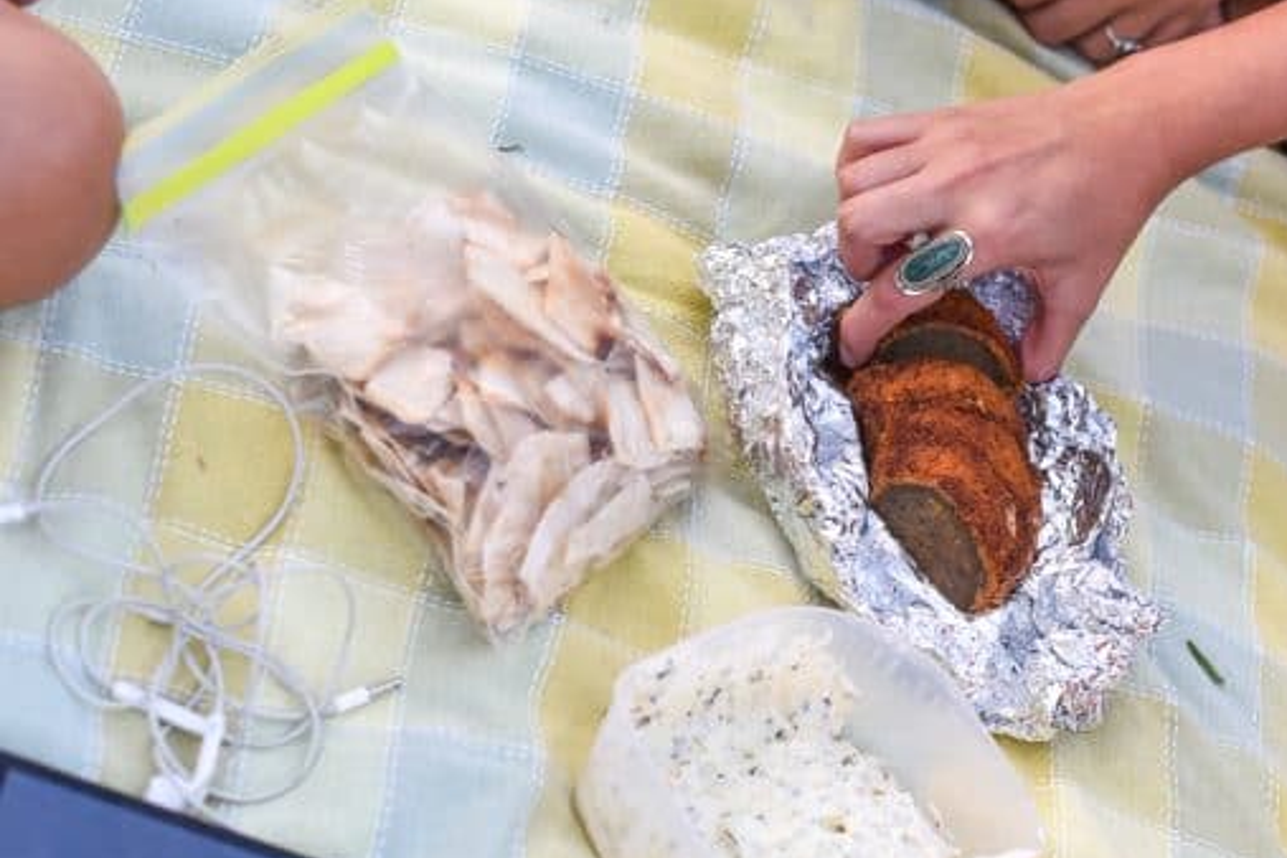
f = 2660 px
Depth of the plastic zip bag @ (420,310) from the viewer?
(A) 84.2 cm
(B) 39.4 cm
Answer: A
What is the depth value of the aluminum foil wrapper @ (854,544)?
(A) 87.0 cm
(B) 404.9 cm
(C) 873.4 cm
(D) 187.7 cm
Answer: A
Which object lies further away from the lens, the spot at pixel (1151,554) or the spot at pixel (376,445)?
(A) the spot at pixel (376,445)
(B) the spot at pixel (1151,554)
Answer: B
